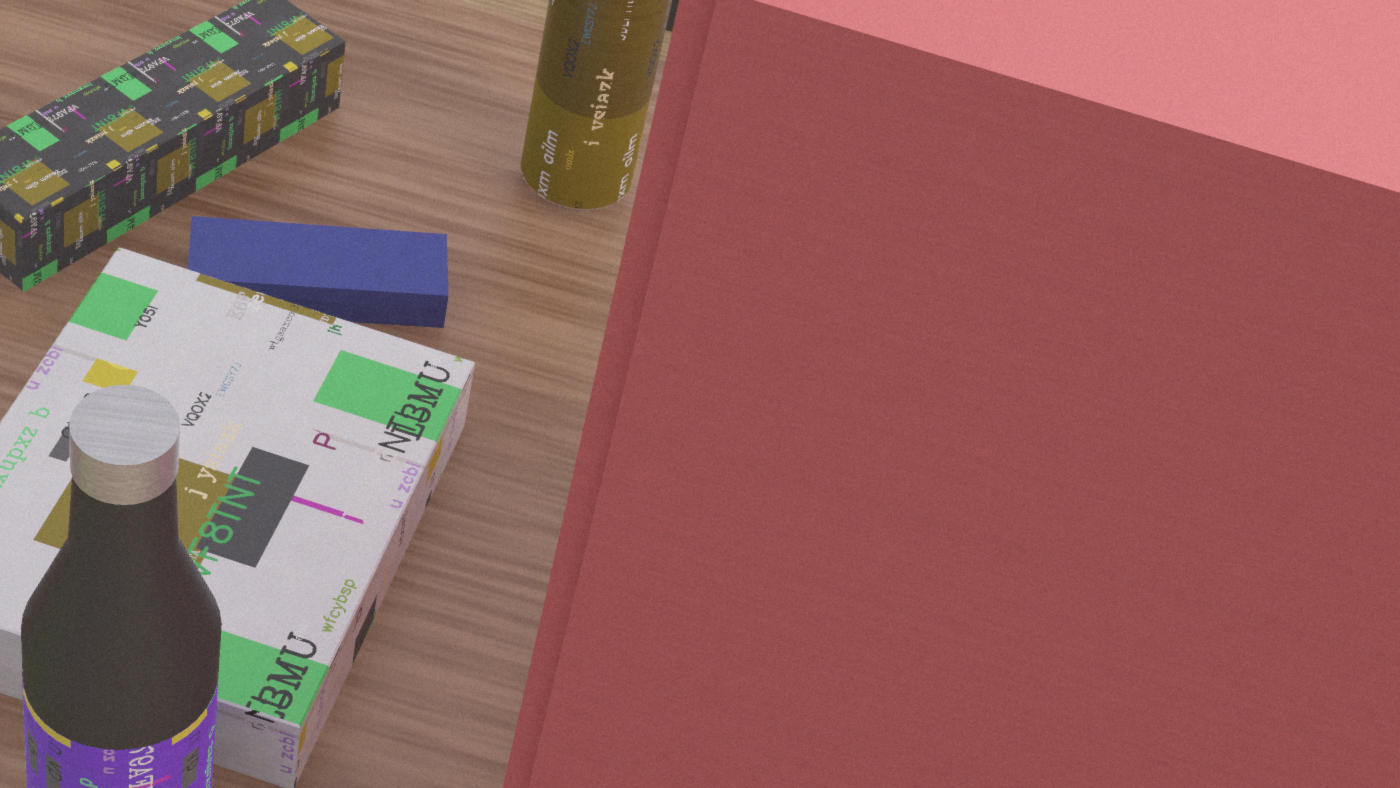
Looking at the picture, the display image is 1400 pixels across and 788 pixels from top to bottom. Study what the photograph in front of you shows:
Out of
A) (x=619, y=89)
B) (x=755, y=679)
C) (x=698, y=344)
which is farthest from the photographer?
(x=619, y=89)

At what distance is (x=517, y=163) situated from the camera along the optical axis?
43.52 inches

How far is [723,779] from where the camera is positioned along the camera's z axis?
709 mm

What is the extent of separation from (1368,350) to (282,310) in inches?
20.81

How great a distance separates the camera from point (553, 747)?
71.8 centimetres

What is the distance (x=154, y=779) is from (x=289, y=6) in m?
0.47

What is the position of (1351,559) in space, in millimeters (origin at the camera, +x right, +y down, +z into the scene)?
(163, 41, 586)

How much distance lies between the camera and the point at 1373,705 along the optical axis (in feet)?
2.04

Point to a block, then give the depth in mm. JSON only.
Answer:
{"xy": [329, 267], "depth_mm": 1007}

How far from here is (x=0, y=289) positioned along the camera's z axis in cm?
99.0

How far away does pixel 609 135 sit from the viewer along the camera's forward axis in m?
1.05

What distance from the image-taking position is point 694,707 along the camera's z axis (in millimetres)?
688

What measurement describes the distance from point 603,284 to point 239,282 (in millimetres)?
167

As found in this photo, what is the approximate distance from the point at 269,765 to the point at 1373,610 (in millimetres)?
416

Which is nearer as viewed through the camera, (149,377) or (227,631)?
(227,631)

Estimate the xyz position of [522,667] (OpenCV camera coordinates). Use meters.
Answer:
(-0.069, 0.106, 0.907)

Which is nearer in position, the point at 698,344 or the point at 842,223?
the point at 842,223

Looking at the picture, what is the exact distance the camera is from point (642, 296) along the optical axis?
584 millimetres
